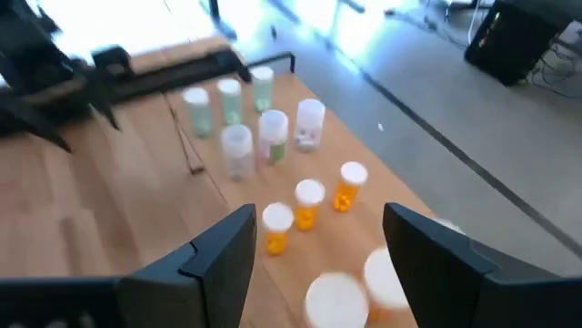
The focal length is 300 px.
> Estimate how much forward motion is left before the fingertips draw level with the white cap seen at 336,302. Report lengths in inches. Digits only.
2.6
> vertical distance from gripper axis to the white cap seen at 336,302 (tool frame)? Report lengths in inches.
4.3 down
> Before grasping the white cap seen at 336,302, does the gripper need to go left? (yes/no)
No.
